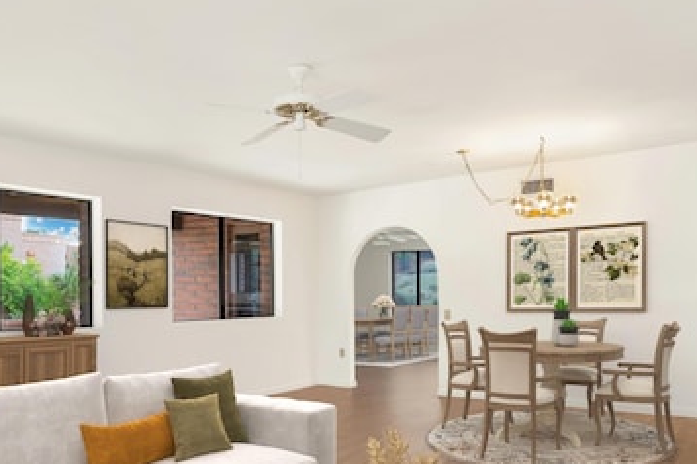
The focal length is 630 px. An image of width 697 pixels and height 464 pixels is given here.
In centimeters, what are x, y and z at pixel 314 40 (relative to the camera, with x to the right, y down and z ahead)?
(-20, -105, 362)

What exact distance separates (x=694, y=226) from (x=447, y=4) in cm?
423

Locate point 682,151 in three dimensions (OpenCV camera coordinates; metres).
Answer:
(3.17, -0.73, 6.41)

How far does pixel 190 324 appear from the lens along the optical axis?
22.3ft

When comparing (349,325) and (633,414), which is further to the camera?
(349,325)

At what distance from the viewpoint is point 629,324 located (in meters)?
6.54

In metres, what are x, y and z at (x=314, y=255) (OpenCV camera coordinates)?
(-0.49, 0.35, 8.76)

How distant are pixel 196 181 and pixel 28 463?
4.73 meters

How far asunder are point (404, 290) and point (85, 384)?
1228 centimetres

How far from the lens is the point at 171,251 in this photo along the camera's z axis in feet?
21.9

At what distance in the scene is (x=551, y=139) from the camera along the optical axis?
6048mm

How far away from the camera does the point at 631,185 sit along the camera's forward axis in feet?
21.8

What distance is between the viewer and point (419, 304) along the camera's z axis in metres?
14.9

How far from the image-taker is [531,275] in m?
7.11

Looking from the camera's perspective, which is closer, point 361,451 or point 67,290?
point 361,451

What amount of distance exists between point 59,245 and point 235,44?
10.6 feet

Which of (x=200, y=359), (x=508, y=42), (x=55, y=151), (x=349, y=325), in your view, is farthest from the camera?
(x=349, y=325)

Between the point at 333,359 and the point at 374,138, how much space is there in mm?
4808

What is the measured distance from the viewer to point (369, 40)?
3.65 m

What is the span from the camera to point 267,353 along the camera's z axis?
25.7ft

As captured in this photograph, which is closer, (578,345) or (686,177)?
(578,345)

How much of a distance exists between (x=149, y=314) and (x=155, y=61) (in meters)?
3.24

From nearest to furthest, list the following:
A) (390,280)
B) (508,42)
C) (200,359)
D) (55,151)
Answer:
(508,42) < (55,151) < (200,359) < (390,280)
